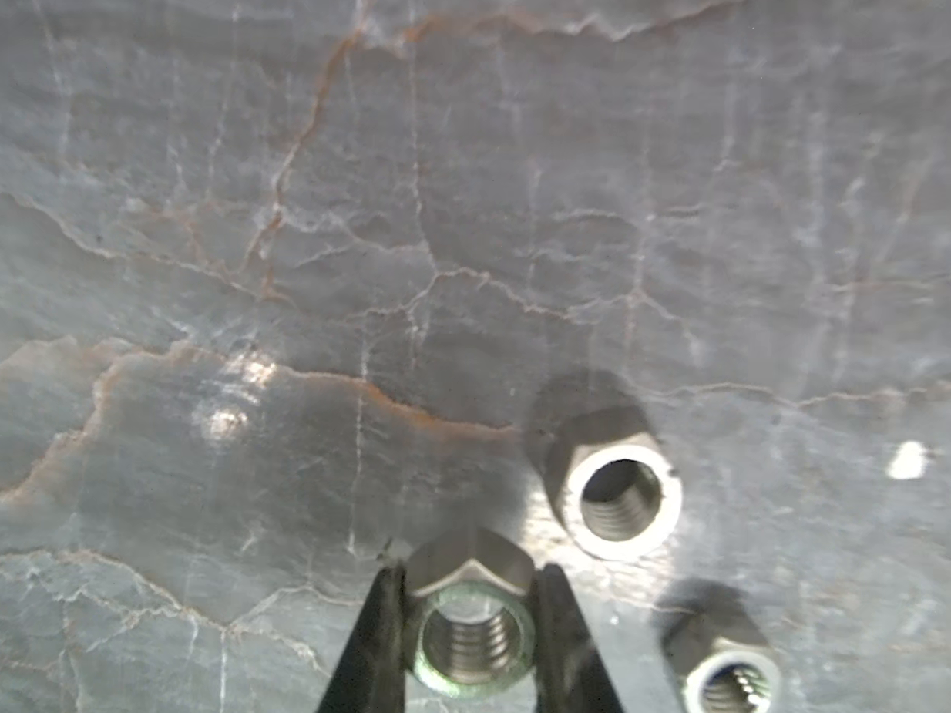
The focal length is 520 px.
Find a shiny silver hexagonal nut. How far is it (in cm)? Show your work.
Position in the image: (722, 660)
Edges: (680, 689), (777, 656)
Size in the image = √((777 − 680)² + (689 − 656)²) = 102 px
Actual size ≈ 2.2 cm
Depth = focal length × actual size / size in the image = 520 × 2.2 / 102 = 11.2 cm
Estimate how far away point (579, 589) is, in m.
0.116
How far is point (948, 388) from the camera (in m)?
0.113
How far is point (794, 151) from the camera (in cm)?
10.2
